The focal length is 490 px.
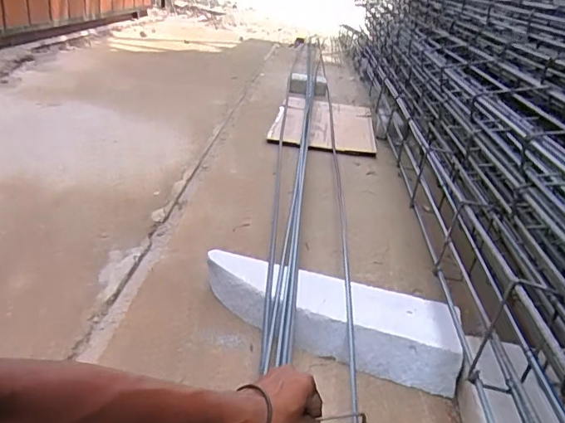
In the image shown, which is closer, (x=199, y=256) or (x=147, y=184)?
(x=199, y=256)

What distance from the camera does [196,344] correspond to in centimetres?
84.9

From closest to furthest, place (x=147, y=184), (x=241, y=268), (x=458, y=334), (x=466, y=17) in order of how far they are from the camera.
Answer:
(x=458, y=334) → (x=241, y=268) → (x=147, y=184) → (x=466, y=17)

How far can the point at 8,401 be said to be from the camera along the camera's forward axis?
1.108 feet

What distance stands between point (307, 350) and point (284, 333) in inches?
2.74

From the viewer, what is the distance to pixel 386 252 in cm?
121.0

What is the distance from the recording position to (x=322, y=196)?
4.805ft

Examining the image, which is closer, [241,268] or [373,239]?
[241,268]

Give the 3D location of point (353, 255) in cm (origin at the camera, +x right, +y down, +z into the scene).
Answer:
(16.7, 10.2, 115.9)

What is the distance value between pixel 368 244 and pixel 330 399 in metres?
0.53

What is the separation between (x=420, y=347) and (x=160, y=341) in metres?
0.44

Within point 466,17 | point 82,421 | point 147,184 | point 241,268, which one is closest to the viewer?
point 82,421

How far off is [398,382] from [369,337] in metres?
0.09

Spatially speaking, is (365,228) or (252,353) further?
(365,228)

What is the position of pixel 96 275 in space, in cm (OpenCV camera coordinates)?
(-37.3, 12.9, 99.2)

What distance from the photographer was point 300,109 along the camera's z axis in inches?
87.57

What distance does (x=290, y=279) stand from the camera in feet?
3.04

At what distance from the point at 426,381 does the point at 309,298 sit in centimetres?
23.6

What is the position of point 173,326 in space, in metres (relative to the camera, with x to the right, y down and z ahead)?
(-0.197, 0.207, 0.888)

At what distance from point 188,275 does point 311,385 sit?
551mm

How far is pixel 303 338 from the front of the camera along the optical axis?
830 mm

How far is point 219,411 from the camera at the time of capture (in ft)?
1.52

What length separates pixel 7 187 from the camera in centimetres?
131.3
